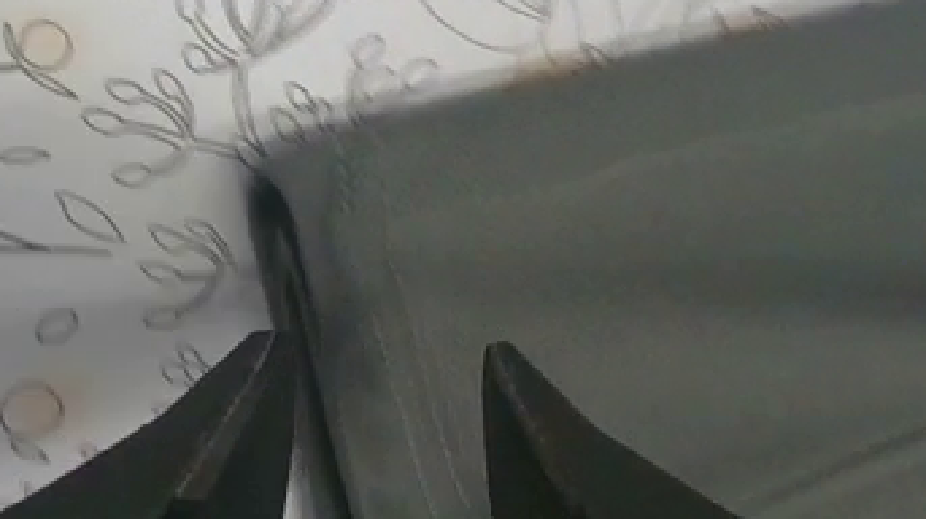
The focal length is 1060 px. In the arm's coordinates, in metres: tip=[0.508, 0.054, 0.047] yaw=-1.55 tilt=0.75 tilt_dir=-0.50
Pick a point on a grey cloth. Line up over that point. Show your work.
Grey cloth: at (911, 268)
Going straight down, the gripper lands at: (313, 306)
Gap right in the picture ≈ 0.135 m
Gap up in the picture ≈ -0.008 m (measured parallel to the ground, though from here the point appears above the landing spot)
Picture right, in the arm's axes = (cos(yaw), sin(yaw)) = (cos(-1.55), sin(-1.55)) = (0.021, -1.000)
Picture up, in the arm's axes = (-sin(yaw), cos(yaw)) = (1.000, 0.021)
Move = gap right * picture right + gap up * picture up = 0.135 * (0.021, -1.000) + (-0.008) * (1.000, 0.021) = (-0.005, -0.135) m
New position = tip + move = (0.508, 0.054) + (-0.005, -0.135) = (0.503, -0.081) m
Distance to move = sqrt((-0.005)^2 + (-0.135)^2) = 0.135 m
Lined up to begin with (within 0.02 m)? 0.135 >= 0.02, so no
